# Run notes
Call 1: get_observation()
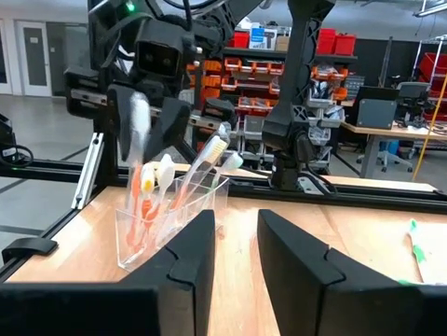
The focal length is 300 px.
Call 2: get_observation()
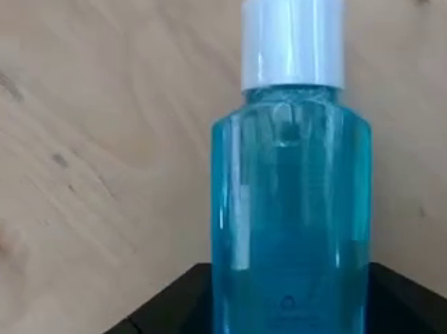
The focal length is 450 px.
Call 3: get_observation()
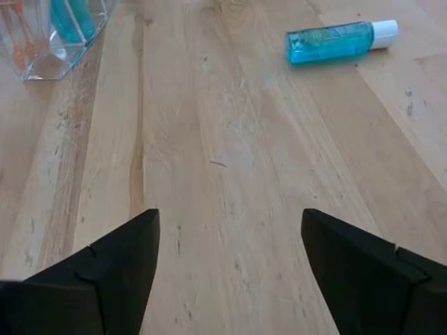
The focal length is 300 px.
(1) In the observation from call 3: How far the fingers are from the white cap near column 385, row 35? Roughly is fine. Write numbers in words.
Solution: twenty-five centimetres
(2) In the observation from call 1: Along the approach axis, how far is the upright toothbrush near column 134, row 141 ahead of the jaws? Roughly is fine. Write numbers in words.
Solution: seventeen centimetres
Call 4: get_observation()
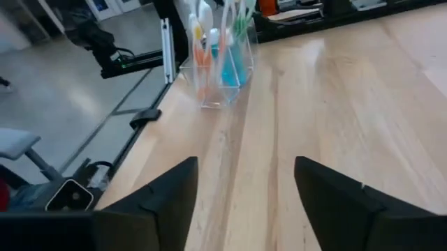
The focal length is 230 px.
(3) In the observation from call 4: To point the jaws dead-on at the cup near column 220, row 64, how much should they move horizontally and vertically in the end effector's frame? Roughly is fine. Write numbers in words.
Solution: left by two centimetres, up by two centimetres
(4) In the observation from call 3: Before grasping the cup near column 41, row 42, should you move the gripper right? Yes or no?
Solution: no
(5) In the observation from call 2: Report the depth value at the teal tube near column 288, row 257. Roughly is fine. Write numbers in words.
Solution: nine centimetres
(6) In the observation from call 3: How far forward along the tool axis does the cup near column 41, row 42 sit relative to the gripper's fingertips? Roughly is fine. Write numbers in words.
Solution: twenty-three centimetres
